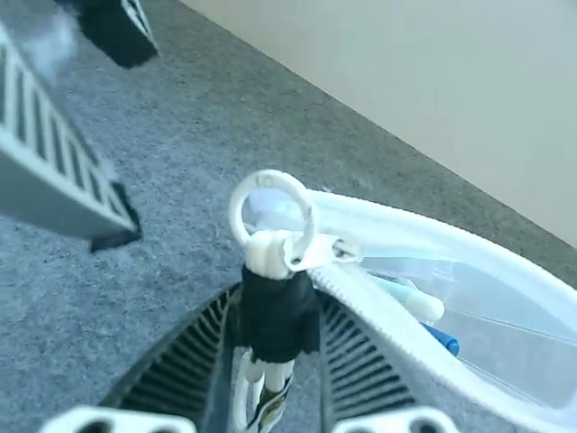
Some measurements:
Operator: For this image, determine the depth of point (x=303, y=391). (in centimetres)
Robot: Close to 25.2 cm.
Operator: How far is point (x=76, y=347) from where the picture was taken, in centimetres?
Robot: It's roughly 23.1 cm from the lens.
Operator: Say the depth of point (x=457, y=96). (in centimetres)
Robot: The camera is 44.4 cm from point (x=457, y=96).
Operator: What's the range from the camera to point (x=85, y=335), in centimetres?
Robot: The depth is 23.7 cm.
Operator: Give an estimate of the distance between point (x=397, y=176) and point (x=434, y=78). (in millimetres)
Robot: I get 121 mm.
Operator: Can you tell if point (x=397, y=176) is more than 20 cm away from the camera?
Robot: Yes
